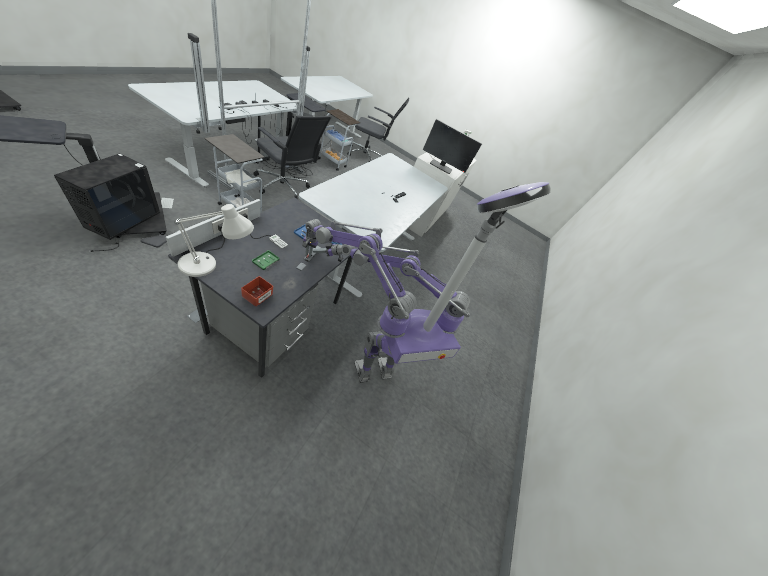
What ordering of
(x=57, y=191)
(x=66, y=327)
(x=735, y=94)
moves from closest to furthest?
(x=66, y=327) → (x=57, y=191) → (x=735, y=94)

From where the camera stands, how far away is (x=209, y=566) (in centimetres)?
130.8

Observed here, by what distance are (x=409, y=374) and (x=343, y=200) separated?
1.537m

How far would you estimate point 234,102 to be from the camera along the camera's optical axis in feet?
9.407

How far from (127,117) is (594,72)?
18.752 feet

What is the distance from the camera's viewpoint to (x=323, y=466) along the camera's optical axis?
5.595 feet

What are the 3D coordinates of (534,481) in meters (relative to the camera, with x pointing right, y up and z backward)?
(1.013, -1.302, -1.864)

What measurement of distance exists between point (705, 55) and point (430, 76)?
10.498ft

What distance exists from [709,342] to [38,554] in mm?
3237

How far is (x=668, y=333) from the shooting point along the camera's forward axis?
1.642 metres

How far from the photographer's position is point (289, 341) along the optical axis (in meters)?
2.002

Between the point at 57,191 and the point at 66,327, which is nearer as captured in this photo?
the point at 66,327

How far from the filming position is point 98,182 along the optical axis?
1865mm

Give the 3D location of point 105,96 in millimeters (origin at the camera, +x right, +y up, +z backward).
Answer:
(-3353, 2306, -3334)

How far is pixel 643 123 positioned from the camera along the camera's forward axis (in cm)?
356.1

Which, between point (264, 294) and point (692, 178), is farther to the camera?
point (692, 178)

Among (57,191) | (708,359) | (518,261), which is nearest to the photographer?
(708,359)

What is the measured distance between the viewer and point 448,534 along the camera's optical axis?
1697mm

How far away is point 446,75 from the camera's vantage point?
13.980ft

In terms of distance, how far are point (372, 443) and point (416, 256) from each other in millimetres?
1298

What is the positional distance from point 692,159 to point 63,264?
16.954 ft

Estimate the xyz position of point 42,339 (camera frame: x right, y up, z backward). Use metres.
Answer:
(-2.026, -0.306, -1.643)

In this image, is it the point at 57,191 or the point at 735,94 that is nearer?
the point at 57,191
